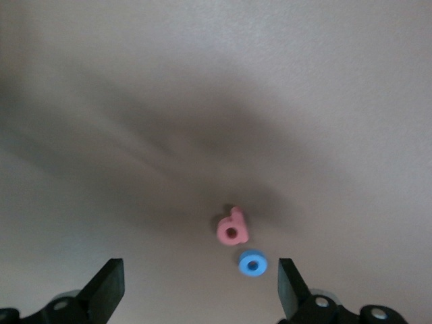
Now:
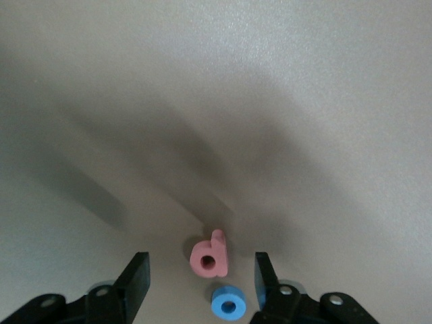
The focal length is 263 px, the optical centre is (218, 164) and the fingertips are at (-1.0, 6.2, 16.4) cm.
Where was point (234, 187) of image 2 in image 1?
[242, 170]
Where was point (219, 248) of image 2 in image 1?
[238, 221]
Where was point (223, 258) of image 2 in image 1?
[243, 228]
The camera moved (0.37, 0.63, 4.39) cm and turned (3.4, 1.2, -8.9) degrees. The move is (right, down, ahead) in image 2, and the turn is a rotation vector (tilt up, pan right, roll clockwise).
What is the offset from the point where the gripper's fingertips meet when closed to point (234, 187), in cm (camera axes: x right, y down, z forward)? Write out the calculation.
Match in image 1: (242, 170)
Lens distortion: small
With the camera's turn undone = (242, 170) rotated by (-3.4, -1.2, 8.9) degrees = (234, 189)
Disparity in y = 189 - 187 = 2 px, too small to triangulate
Depth ≈ 16.5 cm
Right of the camera = (x - centre x) · depth / focal length = (234 - 218) · 16.5 / 263 = 1.0 cm
Down from the camera = (y - centre y) · depth / focal length = (187 - 164) · 16.5 / 263 = 1.4 cm
From the fingertips = (right, down, depth) - fingertips = (1.0, 1.4, 16.5) - (-1.0, 6.2, 16.4) = (2.0, -4.8, 0.1) cm
Is that point where the fingertips would close? no
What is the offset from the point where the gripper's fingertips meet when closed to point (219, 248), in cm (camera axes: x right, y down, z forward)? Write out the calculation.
Match in image 1: (238, 221)
Lens distortion: small
With the camera's turn undone = (238, 221) rotated by (-3.4, -1.2, 8.9) degrees = (222, 239)
Disparity in y = 239 - 248 = -9 px, too small to triangulate
Depth ≈ 17.2 cm
Right of the camera = (x - centre x) · depth / focal length = (219 - 218) · 17.2 / 263 = 0.1 cm
Down from the camera = (y - centre y) · depth / focal length = (248 - 164) · 17.2 / 263 = 5.5 cm
From the fingertips = (right, down, depth) - fingertips = (0.1, 5.5, 17.2) - (-1.0, 6.2, 16.4) = (1.1, -0.7, 0.8) cm
Is that point where the fingertips would close? maybe
